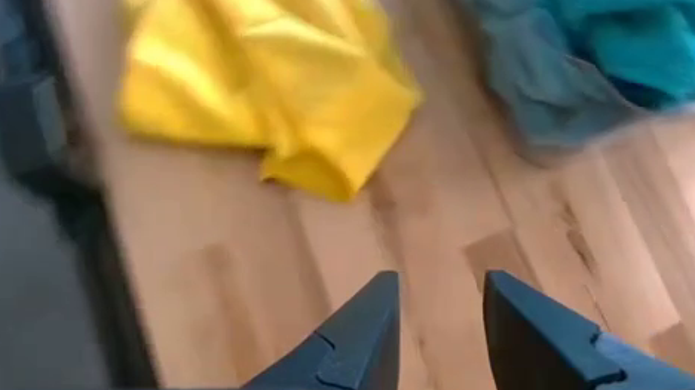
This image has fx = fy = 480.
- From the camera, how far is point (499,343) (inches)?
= 3.5
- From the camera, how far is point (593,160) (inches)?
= 13.1
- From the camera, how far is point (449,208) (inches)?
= 12.0
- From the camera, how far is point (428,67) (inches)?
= 13.1
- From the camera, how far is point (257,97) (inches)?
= 11.0
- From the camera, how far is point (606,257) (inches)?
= 12.3
